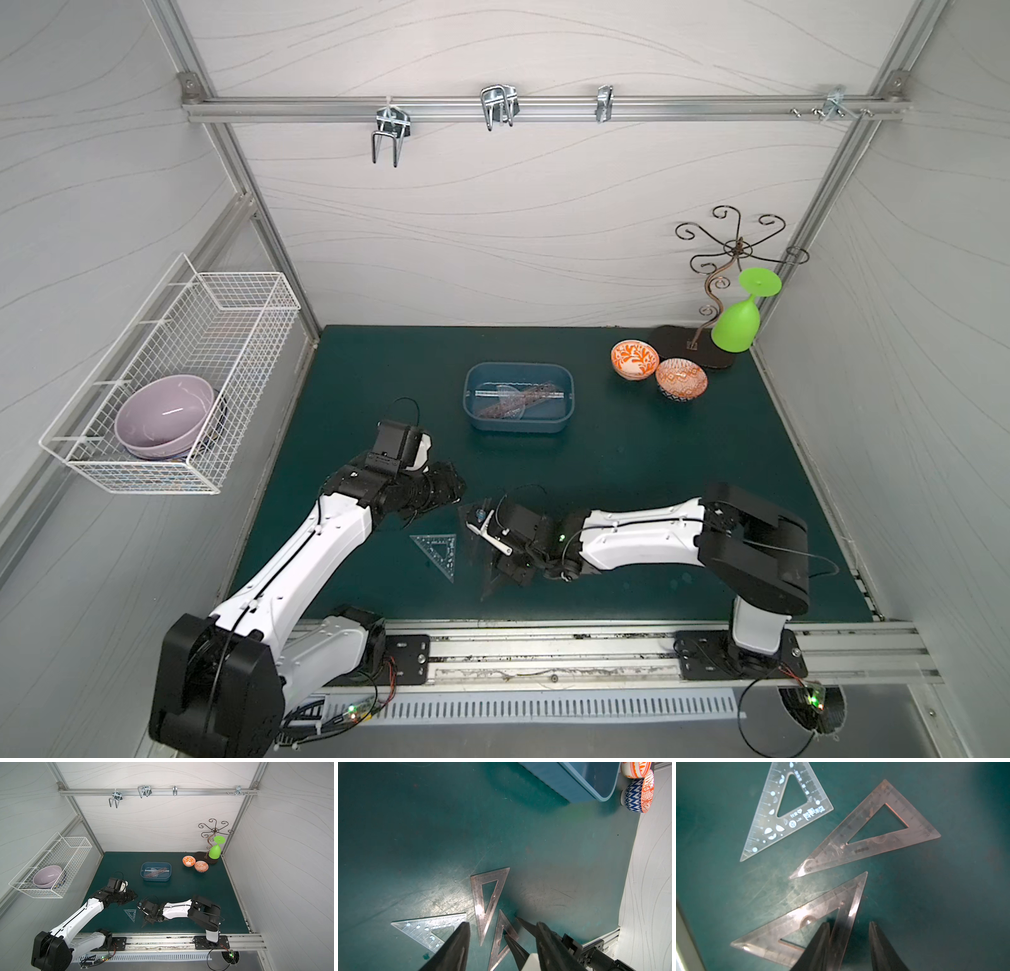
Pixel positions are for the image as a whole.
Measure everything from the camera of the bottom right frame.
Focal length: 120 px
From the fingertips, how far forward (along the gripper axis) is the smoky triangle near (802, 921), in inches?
0.3 inches

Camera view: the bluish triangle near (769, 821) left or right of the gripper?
left

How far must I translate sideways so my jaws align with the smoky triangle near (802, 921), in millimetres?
38 millimetres left

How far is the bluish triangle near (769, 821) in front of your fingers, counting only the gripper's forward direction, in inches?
2.0 inches

